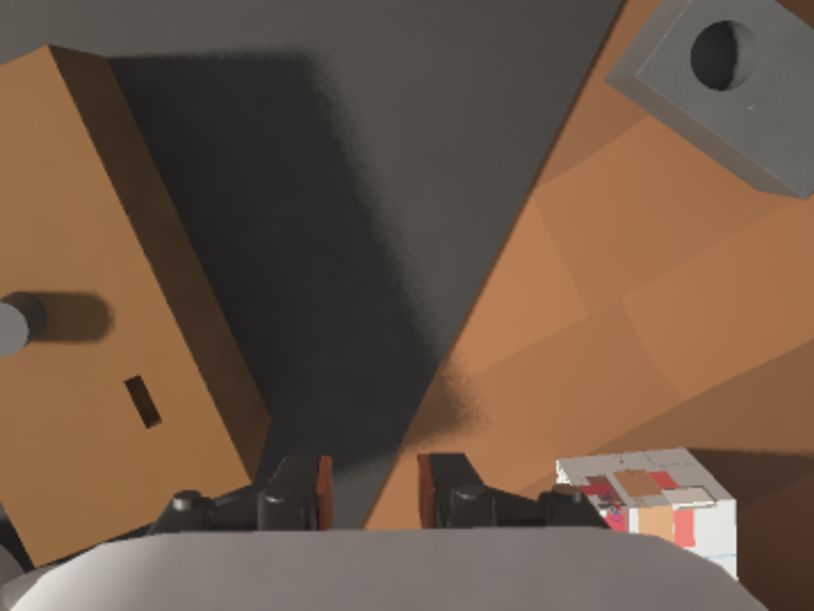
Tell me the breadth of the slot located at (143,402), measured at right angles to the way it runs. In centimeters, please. About 0.6cm.
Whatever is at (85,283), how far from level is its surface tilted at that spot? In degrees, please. About 0°.
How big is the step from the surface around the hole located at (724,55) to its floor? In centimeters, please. About 1.6cm.
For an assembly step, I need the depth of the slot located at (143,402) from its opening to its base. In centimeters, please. About 0.7cm.
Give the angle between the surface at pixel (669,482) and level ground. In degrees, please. About 90°.
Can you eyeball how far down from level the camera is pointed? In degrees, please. About 76°.
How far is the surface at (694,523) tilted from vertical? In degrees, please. About 90°.
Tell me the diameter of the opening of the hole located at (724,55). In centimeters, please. About 2.1cm.
